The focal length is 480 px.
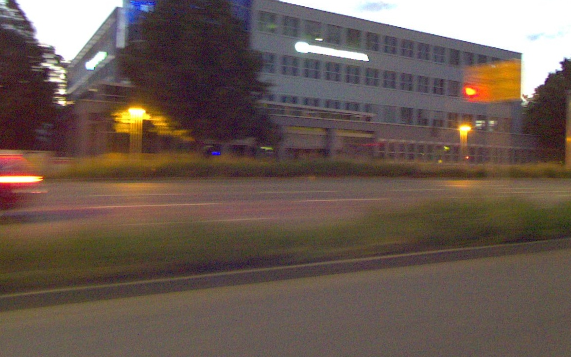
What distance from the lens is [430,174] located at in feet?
98.8

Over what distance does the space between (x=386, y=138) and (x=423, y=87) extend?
44.7ft

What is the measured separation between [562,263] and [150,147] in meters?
31.6

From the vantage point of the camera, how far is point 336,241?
6.68 m

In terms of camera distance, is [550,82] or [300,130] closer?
[300,130]

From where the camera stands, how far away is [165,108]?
26.6m

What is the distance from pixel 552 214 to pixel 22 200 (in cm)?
961

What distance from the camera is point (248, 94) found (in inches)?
1140

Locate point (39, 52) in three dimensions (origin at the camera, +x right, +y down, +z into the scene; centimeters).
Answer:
(-1724, -846, 3243)

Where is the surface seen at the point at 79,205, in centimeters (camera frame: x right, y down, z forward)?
(-542, 68, 1243)

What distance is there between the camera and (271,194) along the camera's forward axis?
654 inches

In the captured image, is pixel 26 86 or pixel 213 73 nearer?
pixel 213 73

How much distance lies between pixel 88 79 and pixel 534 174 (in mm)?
51384

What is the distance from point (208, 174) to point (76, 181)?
6.19m

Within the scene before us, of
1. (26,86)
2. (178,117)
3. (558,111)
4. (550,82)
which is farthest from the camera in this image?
(550,82)

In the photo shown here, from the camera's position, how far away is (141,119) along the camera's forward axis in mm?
28659

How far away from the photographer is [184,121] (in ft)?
89.6

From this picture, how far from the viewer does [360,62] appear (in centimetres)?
5022

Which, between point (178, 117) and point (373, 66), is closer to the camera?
point (178, 117)

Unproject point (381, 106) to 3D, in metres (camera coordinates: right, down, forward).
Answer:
(10.31, -7.52, 51.93)

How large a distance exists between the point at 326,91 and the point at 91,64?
3060cm

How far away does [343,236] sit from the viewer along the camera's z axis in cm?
692

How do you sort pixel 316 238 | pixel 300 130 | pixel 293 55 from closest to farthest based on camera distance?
pixel 316 238
pixel 300 130
pixel 293 55
